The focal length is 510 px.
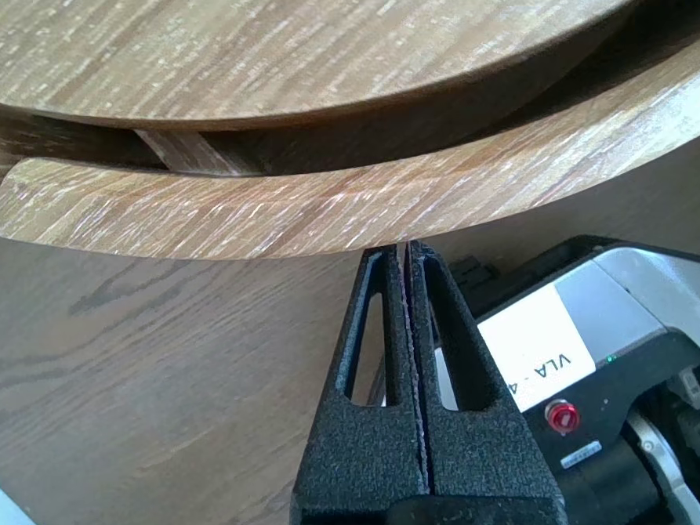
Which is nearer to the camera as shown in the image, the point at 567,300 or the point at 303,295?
the point at 567,300

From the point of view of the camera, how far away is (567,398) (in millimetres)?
487

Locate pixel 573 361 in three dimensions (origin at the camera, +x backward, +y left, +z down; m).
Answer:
(-0.478, -0.211, 0.094)

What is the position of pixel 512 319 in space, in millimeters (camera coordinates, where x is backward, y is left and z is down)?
(-466, -149, 52)

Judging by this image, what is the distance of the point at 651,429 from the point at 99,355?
30.00 inches

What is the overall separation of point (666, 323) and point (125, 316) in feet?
2.320

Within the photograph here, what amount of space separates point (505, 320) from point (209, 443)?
0.555 m

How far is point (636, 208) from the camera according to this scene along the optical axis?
2.356ft

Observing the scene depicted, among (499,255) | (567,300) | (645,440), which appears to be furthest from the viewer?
(499,255)

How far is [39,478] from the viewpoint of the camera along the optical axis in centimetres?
82.4

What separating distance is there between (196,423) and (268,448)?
12.0cm

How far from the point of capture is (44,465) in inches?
32.31

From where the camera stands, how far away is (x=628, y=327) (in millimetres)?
476

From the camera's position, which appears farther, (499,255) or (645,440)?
(499,255)

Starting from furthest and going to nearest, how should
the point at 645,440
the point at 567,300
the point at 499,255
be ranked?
the point at 499,255, the point at 645,440, the point at 567,300

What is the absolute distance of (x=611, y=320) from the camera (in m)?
0.473

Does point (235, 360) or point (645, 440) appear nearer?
point (645, 440)

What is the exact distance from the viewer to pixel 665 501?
56.1cm

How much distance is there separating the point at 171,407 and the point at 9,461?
28.5cm

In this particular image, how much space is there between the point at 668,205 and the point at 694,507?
1.302 feet

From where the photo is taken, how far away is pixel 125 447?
2.668 feet

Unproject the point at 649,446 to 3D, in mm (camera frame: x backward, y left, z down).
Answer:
(-564, -338, 208)

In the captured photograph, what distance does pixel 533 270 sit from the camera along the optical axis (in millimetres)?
494
